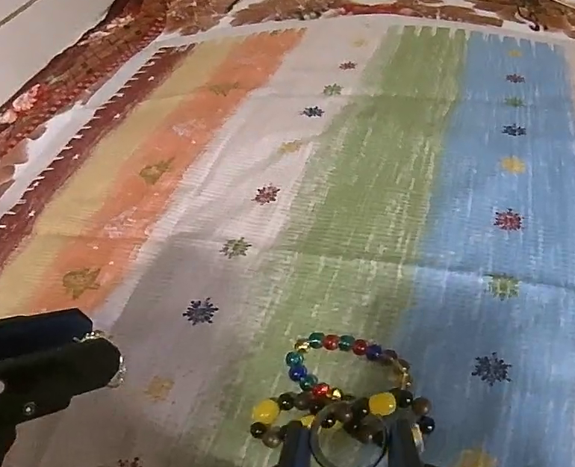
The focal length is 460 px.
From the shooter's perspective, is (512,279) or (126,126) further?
(126,126)

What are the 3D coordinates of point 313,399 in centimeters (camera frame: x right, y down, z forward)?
(1.3, 9.2, 24.4)

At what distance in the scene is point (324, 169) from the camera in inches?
14.99

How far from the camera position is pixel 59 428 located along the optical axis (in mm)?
262

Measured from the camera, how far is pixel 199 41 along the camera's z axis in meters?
0.69

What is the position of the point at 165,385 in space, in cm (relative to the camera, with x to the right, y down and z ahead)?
(-7.9, 9.3, 27.2)

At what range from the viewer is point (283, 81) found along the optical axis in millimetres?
514

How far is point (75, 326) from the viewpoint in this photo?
15.2 cm

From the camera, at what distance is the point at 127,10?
0.93 meters

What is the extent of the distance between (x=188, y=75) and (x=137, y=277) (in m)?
0.36

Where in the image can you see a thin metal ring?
(349, 444)

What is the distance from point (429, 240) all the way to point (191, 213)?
19.5 cm

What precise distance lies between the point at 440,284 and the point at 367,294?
0.05 meters

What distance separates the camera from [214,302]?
1.016 ft

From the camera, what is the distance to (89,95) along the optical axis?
668 millimetres

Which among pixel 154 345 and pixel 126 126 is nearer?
pixel 154 345

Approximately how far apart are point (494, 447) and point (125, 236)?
33.0cm

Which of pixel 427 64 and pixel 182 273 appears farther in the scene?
pixel 427 64
